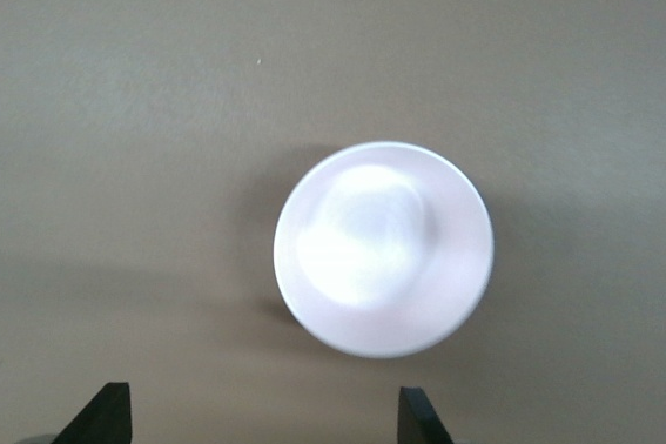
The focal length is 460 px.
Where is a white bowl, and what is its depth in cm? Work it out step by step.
Location: (385, 239)
Endpoints: (274, 250), (492, 250)
Size in the image = 492 - 274 = 218 px
Actual size: about 12.5 cm
Distance from the camera = focal length * actual size / size in the image = 460 * 12.5 / 218 = 26.4 cm
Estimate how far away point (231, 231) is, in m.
0.30
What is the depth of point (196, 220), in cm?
29.6
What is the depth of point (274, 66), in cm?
27.8
